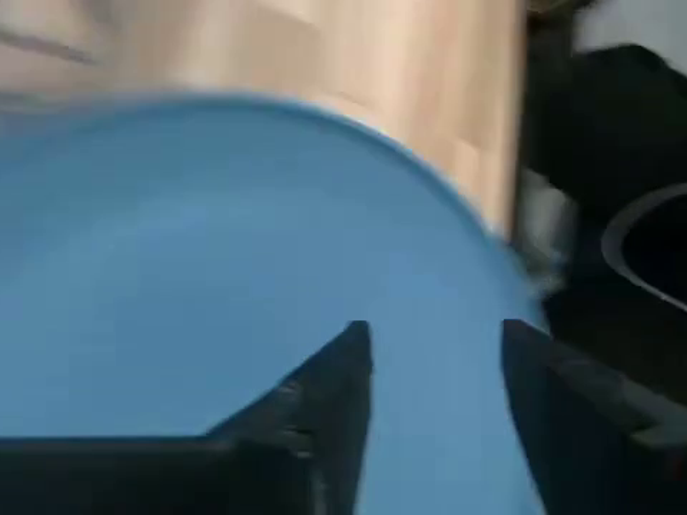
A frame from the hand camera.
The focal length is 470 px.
the blue plate at (191,258) z distance from camera (meters) ... 0.196
the spot at pixel (318,148)-the spot at pixel (531,362) closer to camera ... spot at pixel (531,362)
the spot at pixel (451,89) observed depth (meters) ... 0.284
the spot at pixel (178,200) z distance from camera (meters) ... 0.188
depth at the spot at pixel (322,356) (meters) ... 0.084
spatial distance the spot at pixel (520,359) to the blue plate at (191,258) (meters) ... 0.148
the spot at pixel (351,482) camera depth (meters) ... 0.083
